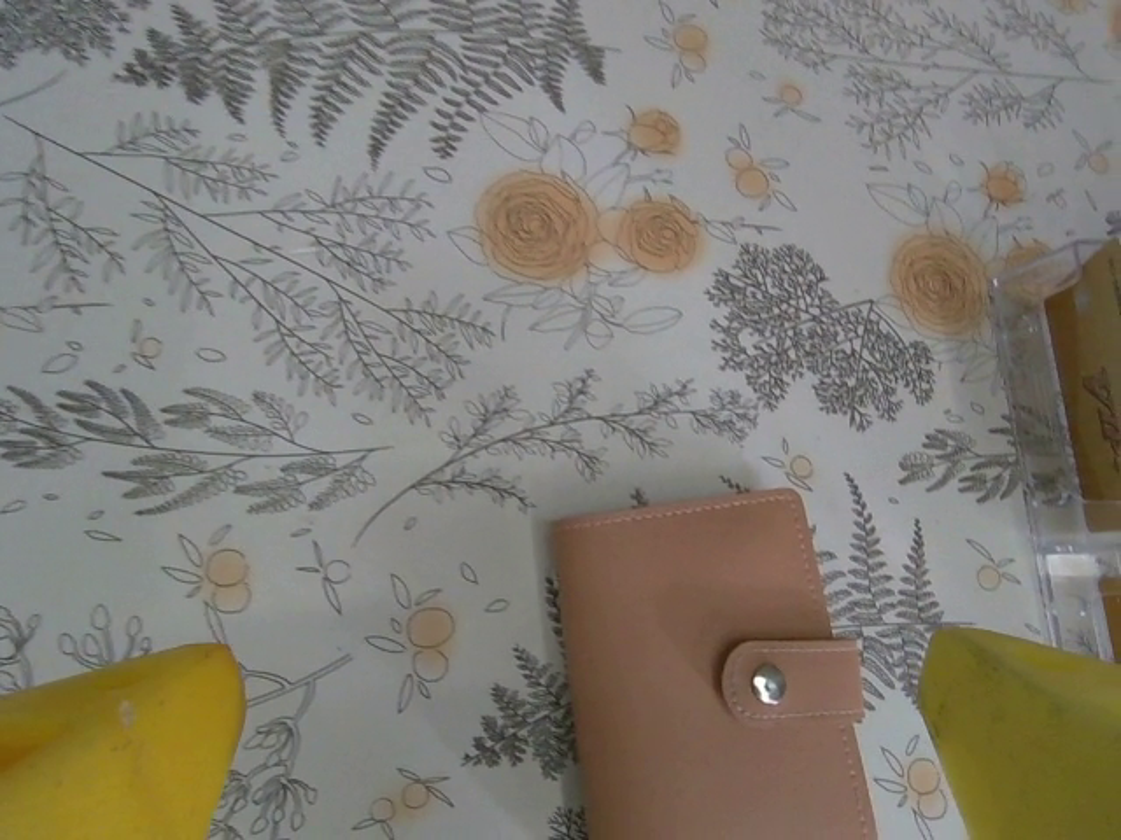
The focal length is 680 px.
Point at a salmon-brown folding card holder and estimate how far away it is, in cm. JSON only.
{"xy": [719, 704], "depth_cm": 18.1}
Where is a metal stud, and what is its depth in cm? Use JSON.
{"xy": [768, 681], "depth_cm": 18.1}
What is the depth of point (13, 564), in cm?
17.8
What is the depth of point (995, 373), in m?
0.24
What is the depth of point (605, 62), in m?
0.24
